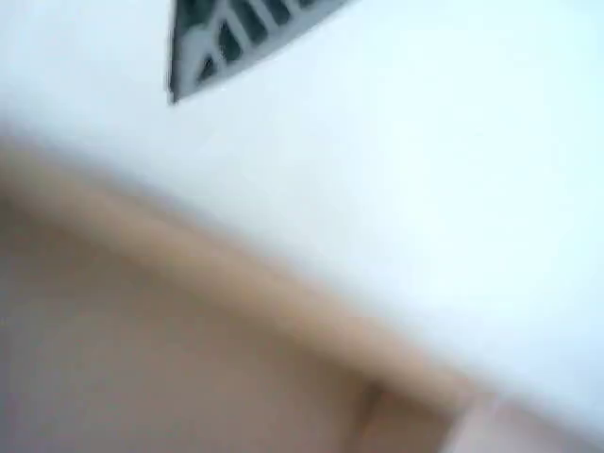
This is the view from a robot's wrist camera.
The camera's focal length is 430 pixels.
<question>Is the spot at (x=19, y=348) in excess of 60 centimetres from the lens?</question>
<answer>No</answer>
